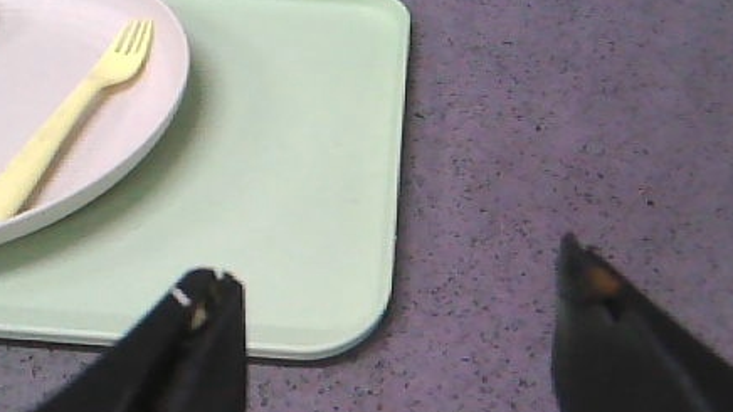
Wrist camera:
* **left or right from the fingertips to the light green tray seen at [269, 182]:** left
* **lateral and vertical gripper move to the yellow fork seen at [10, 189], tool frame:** left 17.4 cm and down 10.5 cm
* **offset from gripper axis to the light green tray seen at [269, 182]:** left 5.8 cm and down 11.1 cm
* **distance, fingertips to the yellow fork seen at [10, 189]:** 31.9 cm
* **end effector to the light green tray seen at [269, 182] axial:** 26.4 cm
